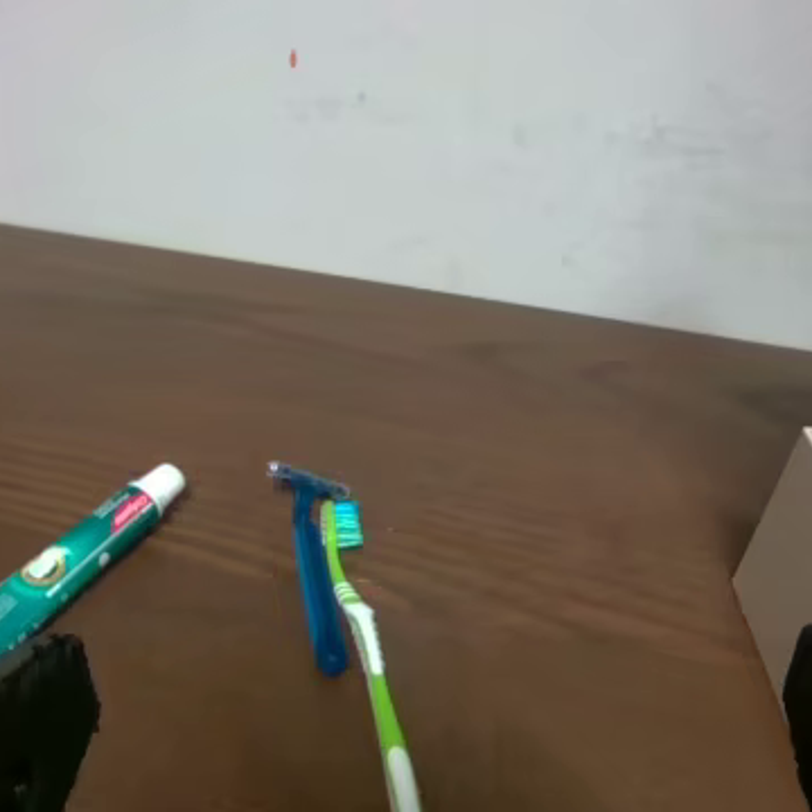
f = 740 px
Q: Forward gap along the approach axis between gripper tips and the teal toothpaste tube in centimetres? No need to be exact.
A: 15cm
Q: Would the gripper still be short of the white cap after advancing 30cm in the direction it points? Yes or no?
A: no
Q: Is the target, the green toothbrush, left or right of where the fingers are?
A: left
